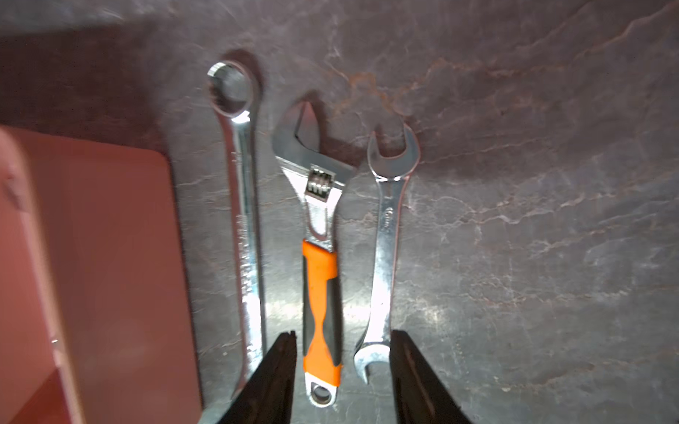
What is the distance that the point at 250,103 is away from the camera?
0.16 m

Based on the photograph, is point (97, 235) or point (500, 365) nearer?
point (97, 235)

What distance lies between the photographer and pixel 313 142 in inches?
6.13

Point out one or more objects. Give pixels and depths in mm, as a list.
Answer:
- orange-handled wrench (322,287): 171 mm
- open-end wrench (386,238): 169 mm

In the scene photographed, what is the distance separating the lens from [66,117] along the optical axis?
187mm

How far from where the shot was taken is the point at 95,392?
0.422ft

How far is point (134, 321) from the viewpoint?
0.15 meters

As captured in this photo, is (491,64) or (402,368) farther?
(491,64)

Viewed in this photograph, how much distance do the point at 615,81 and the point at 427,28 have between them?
0.11m

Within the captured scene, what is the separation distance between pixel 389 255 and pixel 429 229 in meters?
0.03

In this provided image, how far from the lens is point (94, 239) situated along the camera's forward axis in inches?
4.98

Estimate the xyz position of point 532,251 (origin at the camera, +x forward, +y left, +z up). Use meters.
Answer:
(0.164, -0.127, -0.024)

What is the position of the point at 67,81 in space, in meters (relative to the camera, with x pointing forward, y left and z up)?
(0.182, 0.203, 0.091)

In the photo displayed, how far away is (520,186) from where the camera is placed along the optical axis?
0.16 m

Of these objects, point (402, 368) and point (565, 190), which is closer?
point (402, 368)

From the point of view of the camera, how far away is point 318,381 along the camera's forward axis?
0.19m

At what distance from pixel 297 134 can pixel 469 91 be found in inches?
4.29

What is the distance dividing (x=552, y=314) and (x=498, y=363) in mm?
48
